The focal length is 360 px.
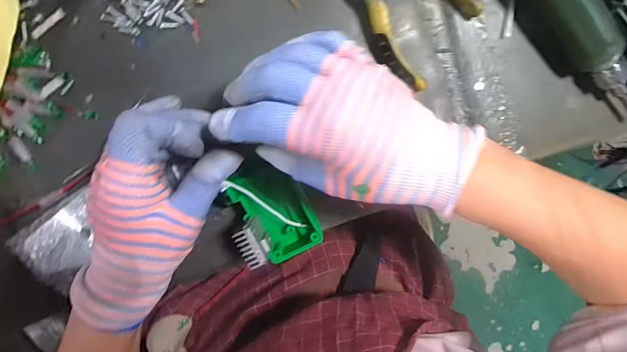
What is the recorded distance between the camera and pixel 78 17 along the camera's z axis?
0.932 ft

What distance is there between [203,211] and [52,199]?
5.66 inches

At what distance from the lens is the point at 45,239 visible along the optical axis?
297 millimetres

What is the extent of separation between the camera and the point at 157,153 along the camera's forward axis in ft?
0.714

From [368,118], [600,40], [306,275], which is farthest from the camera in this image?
[306,275]

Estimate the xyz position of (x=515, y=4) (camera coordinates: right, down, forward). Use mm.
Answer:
(174, -148, 297)

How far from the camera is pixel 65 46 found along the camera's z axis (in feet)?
0.937

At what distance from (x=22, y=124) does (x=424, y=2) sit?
33.2 centimetres

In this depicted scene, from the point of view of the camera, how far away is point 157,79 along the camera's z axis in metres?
0.291

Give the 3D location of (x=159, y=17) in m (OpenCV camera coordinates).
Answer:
(-0.118, -0.123, 0.284)

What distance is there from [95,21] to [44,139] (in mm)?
100

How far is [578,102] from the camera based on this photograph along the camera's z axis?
0.321m

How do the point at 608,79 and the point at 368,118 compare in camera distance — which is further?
the point at 608,79

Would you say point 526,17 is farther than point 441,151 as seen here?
Yes

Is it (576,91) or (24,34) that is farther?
(576,91)

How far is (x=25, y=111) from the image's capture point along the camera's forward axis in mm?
289

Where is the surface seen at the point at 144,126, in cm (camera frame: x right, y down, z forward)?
(-9.2, -2.8, 20.6)

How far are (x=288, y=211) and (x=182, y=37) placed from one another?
0.163m

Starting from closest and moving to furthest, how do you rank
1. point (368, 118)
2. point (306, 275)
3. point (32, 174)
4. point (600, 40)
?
1. point (368, 118)
2. point (600, 40)
3. point (32, 174)
4. point (306, 275)

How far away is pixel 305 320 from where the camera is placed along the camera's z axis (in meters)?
0.297

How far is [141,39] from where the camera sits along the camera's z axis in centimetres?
28.9

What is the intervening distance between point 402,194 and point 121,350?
0.726 ft

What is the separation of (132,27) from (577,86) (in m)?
0.383
